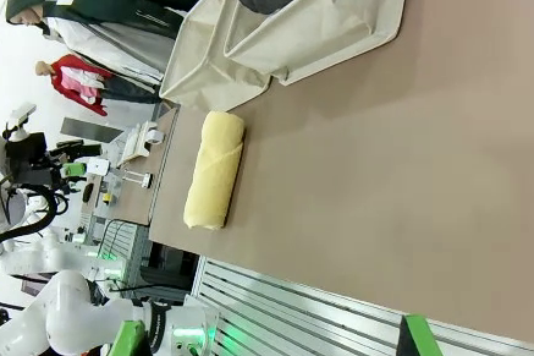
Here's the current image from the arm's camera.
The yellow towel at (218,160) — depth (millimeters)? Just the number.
787

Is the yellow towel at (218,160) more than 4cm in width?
yes

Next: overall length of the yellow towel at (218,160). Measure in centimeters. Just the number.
21.5

